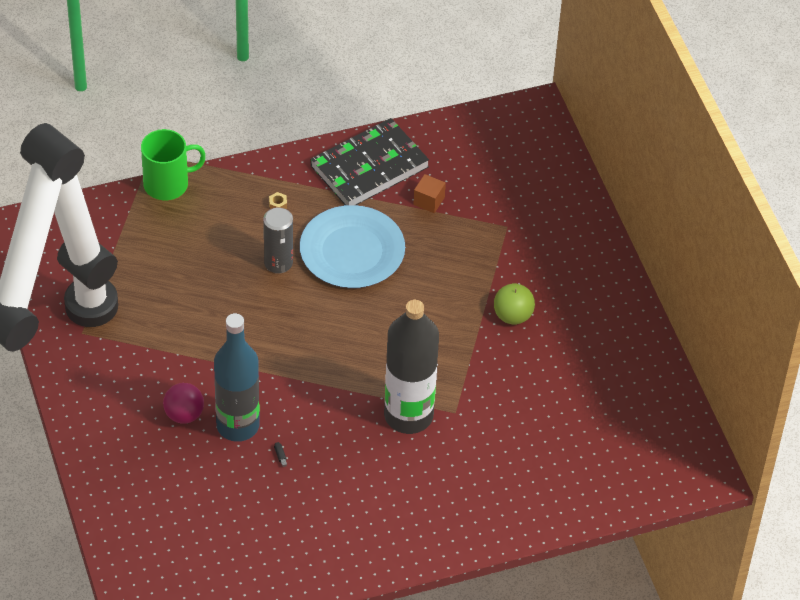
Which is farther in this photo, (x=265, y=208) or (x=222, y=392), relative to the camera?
(x=265, y=208)

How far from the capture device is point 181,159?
199.82 inches

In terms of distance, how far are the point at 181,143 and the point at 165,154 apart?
62mm

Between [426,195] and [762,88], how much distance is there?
1.478 metres

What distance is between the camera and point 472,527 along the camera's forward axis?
15.485 ft

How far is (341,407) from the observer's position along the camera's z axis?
4865 millimetres

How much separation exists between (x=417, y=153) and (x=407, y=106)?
1073mm

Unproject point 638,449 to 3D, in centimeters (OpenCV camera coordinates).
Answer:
(41.9, 26.3, 483.0)

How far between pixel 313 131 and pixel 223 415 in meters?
1.561

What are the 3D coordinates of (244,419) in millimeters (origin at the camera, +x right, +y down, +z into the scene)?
(-270, 207, 4765)

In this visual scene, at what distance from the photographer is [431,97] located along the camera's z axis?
20.611ft

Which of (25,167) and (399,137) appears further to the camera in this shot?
(25,167)

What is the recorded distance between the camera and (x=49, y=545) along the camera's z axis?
5516mm

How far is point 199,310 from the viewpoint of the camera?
4.987 meters

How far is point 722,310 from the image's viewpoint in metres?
4.710

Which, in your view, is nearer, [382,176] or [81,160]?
[81,160]

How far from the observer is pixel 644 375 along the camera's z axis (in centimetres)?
492.9
